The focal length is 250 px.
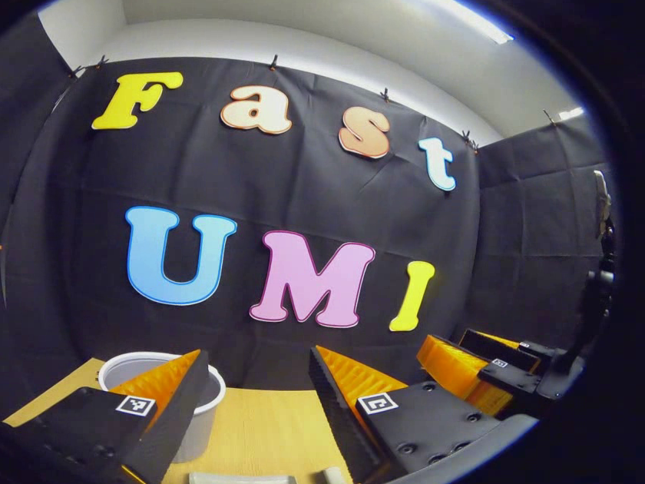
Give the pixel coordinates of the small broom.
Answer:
[334, 480]

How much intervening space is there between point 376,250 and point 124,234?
59.5 centimetres

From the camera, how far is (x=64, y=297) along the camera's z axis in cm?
33.0

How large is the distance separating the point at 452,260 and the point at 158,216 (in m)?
0.838

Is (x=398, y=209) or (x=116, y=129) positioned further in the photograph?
(x=398, y=209)

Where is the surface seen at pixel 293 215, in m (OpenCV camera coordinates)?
(-0.062, -0.066, 0.532)

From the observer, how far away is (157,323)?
434 mm

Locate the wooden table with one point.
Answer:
(262, 435)

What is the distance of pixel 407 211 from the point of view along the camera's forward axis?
644 mm

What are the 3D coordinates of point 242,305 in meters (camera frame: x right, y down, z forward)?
(-0.173, 0.161, 0.505)

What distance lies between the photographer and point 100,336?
0.374m

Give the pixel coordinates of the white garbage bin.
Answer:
(195, 436)

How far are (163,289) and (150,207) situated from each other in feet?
0.677

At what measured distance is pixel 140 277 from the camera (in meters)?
0.415

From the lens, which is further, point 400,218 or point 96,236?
point 400,218

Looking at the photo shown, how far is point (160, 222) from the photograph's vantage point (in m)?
0.428

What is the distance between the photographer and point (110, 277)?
1.270 ft

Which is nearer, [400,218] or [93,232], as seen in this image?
[93,232]

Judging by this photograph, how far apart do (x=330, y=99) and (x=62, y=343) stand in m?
1.045

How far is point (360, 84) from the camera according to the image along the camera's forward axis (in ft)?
2.014
